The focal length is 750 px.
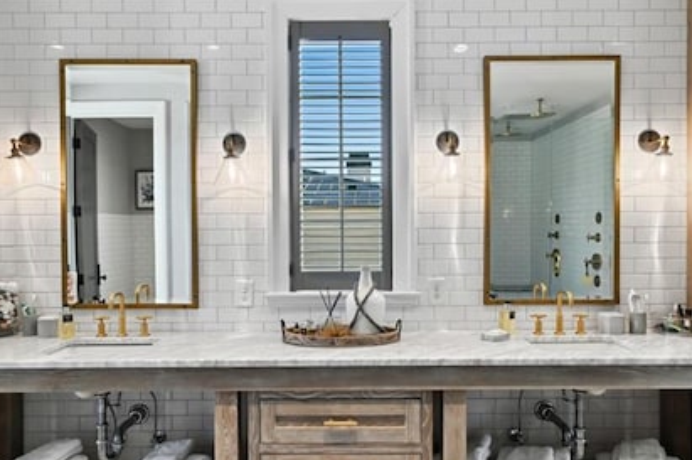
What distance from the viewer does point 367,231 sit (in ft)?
12.3

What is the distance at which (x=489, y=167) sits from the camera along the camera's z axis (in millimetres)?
3675

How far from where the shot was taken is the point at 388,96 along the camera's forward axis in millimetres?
3772

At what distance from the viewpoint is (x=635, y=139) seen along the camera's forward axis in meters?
3.69

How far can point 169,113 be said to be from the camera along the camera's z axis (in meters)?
3.70

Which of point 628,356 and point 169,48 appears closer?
point 628,356

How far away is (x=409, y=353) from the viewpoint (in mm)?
3028

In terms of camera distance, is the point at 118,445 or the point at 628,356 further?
the point at 118,445

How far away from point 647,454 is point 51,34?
3397 millimetres

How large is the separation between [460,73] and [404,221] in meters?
0.78

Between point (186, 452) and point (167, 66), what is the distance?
1842 mm

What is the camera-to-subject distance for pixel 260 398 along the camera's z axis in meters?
3.00

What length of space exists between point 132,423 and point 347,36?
2175mm

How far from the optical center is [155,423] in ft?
12.1

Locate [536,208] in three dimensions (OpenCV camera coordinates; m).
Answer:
(0.93, -0.11, 3.67)

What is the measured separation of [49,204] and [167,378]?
1.28 metres

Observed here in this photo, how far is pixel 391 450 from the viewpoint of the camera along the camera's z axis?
2981 millimetres

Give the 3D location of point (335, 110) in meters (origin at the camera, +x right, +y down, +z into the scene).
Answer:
(-0.05, -0.60, 3.78)

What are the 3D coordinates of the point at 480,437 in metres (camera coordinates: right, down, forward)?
(0.64, 0.99, 3.55)

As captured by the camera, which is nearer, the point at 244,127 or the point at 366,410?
the point at 366,410

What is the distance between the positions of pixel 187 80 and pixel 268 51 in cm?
42
